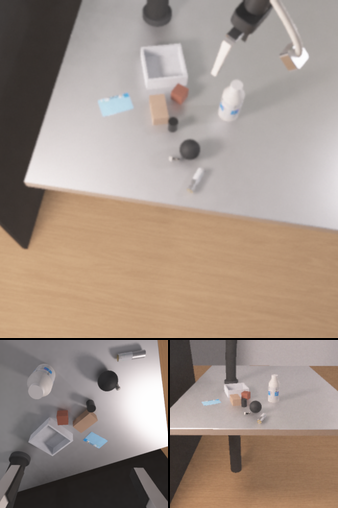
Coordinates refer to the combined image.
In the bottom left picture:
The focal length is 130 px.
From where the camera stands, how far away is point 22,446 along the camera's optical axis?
0.51 m

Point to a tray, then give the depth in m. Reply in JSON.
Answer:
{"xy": [51, 437], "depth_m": 0.489}

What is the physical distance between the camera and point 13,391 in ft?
1.21

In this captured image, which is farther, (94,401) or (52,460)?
(52,460)

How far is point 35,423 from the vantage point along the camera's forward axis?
1.470 feet

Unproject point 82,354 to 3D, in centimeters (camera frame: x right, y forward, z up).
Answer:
(-0.4, 33.4, 17.8)

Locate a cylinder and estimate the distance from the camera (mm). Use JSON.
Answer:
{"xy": [90, 406], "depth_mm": 386}

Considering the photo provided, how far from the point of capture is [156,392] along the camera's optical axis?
1.375 feet

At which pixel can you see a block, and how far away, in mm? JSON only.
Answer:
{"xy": [84, 421], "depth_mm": 421}

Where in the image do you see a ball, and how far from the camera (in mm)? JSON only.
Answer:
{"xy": [107, 380], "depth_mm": 329}

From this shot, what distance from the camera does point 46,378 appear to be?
0.882ft

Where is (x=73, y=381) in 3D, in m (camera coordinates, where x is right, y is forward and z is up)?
(-0.032, 0.372, 0.124)

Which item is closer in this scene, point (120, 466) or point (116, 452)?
point (116, 452)

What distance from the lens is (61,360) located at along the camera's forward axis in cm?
33.5

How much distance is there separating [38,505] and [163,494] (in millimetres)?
704

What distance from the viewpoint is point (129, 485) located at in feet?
2.25

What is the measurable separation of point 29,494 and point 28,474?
0.39 m

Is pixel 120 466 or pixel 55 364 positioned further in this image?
pixel 120 466

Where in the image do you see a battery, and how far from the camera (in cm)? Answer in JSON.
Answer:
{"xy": [131, 355], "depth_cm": 33.2}

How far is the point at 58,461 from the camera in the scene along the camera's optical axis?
23.03 inches

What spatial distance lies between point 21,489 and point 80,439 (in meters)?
0.52

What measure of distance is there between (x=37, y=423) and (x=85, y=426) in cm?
17.4

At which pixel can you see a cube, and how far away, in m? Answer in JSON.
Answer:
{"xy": [62, 417], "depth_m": 0.402}
